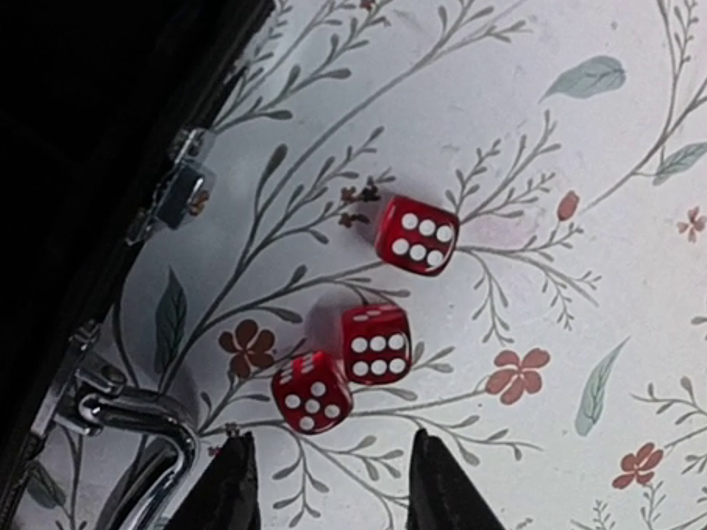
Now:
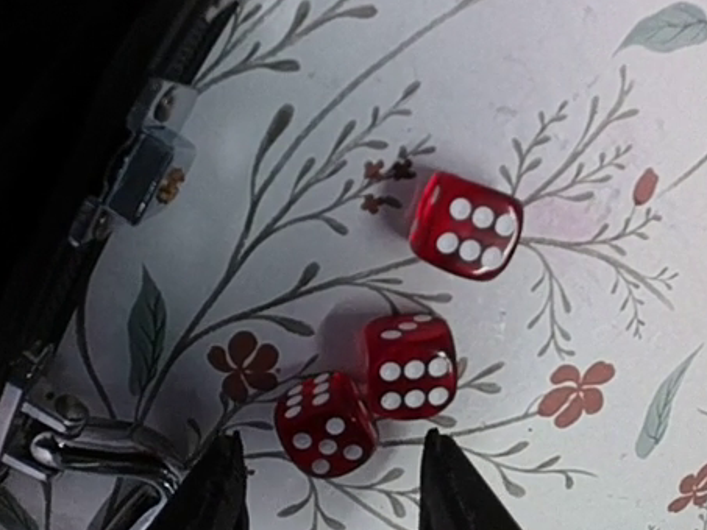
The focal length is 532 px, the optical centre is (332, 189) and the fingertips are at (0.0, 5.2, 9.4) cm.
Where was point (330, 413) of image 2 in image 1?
[315, 379]
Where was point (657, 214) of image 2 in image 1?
[580, 227]
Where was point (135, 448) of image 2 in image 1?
[160, 410]
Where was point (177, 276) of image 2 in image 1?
[196, 275]
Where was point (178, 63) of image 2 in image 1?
[204, 114]
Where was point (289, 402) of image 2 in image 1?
[283, 374]
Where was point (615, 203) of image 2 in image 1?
[542, 219]
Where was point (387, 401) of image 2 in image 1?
[358, 368]
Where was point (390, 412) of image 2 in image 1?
[360, 378]
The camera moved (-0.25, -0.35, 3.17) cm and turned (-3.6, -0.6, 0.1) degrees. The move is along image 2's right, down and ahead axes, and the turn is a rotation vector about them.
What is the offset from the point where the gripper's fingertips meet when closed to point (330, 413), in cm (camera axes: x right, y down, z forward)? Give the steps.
Same point in image 1: (315, 379)
Lens distortion: noticeable, but triangulation still works here
Corrected for the turn = (315, 379) rotated by (3.6, 0.6, -0.1) degrees = (321, 342)
Shift in y = 342 − 413 = -71 px
Pixels from centre = 342 − 189 = 153 px
Depth = (focal length × move down − pixels from centre × move ahead) ÷ shift = (532 × (-0.35) − 153 × 3.17) ÷ (-71) = (-186.2 − 485.01) ÷ (-71) = -671.21 ÷ (-71) = 9.5 cm
Right of the camera ≈ 0.0 cm
Down from the camera ≈ 4.2 cm
From the fingertips = (right, down, depth) − fingertips = (0.0, 4.2, 9.5) − (0.0, 5.2, 9.4) = (0.0, -1.0, 0.1) cm
Would closing now pinch that exact spot? yes
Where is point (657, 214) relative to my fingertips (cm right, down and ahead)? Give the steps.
Same point in image 1: (580, 227)
Lens distortion: too large to triangulate
Depth by eye ≈ 10.1 cm
Right of the camera ≈ 7.1 cm
Down from the camera ≈ 0.5 cm
From the fingertips = (right, down, depth) − fingertips = (7.1, 0.5, 10.1) − (0.0, 5.2, 9.4) = (7.1, -4.7, 0.7) cm
Would closing now pinch that exact spot? no
